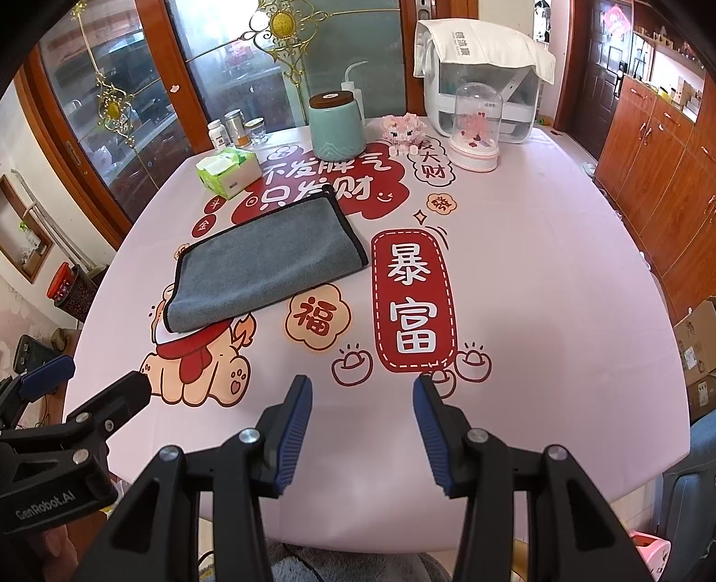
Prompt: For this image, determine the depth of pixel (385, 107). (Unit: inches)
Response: Somewhere near 27 in.

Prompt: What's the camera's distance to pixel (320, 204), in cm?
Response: Depth: 44 cm.

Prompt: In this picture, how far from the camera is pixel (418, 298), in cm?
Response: Estimated at 34 cm.

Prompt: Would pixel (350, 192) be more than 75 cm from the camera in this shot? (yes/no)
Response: No

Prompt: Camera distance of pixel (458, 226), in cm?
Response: Its depth is about 40 cm.

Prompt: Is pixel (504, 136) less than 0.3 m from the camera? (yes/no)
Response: No

